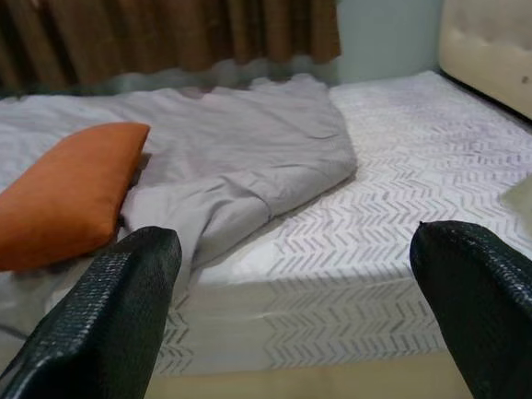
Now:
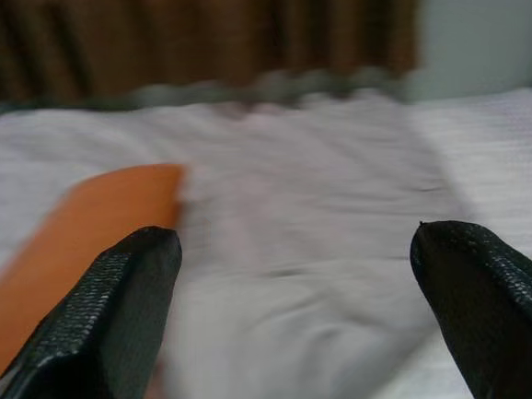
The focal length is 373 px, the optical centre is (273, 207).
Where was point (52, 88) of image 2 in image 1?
[42, 76]
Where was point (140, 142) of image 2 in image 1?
[116, 116]
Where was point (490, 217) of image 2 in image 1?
[365, 152]
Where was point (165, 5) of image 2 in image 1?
[134, 7]
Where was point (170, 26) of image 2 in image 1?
[139, 24]
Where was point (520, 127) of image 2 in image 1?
[410, 98]
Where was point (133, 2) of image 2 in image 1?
[109, 6]
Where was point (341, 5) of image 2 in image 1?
[272, 7]
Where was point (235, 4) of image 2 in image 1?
[188, 6]
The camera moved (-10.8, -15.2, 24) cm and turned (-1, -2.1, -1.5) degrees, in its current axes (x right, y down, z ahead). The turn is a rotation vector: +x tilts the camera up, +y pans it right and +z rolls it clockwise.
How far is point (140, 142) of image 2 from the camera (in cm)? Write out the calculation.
In image 1: (116, 116)
Lens distortion: small
Without the rotation = (116, 116) rotated by (1, 2.1, 1.5) degrees = (134, 107)
Disparity in y = 107 - 142 = -35 px
Pixels from centre = 107 - 207 = -100 px
Depth = (focal length * move down - pixels from centre * move ahead) / disparity = (373 * (-15.2) - (-100) * 24) / (-35) = (-5669.6 - (-2400)) / (-35) = -3269.6 / (-35) = 93.4 cm
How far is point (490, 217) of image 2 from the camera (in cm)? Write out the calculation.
In image 1: (365, 152)
Lens distortion: small
Without the rotation = (365, 152) rotated by (1, 2.1, 1.5) degrees = (381, 147)
Disparity in x = 381 - 490 = -109 px
Pixels from centre = 381 - 273 = 108 px
Depth = (focal length * move right - pixels from centre * move ahead) / disparity = (373 * (-10.8) - 108 * 24) / (-109) = (-4028.4 - 2592) / (-109) = -6620.4 / (-109) = 60.7 cm
